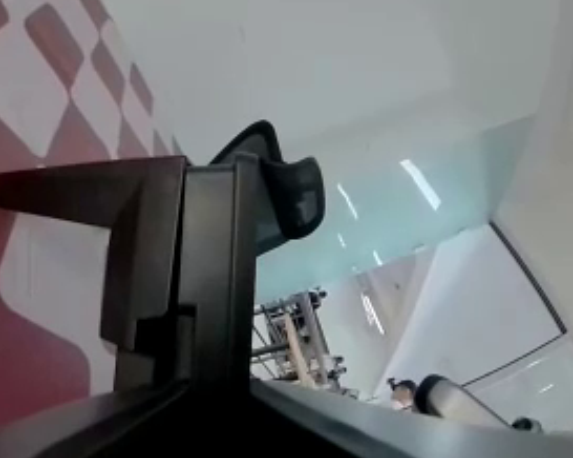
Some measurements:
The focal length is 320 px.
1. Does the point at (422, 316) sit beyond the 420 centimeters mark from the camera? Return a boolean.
False
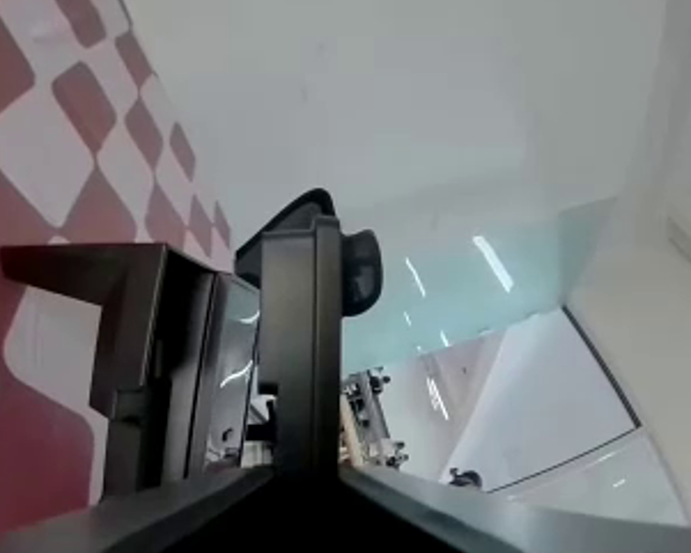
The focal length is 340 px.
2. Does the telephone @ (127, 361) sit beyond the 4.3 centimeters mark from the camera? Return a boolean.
True
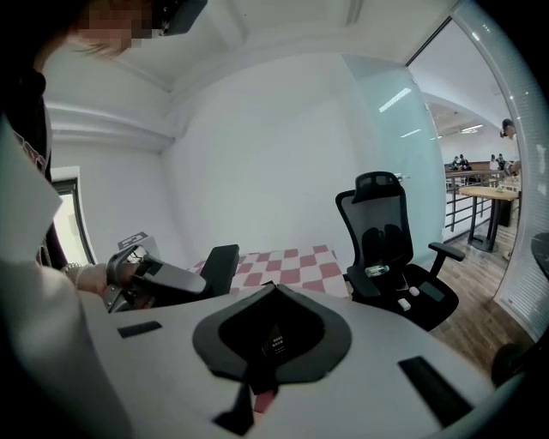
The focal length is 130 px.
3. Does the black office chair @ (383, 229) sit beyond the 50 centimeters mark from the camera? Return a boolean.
True
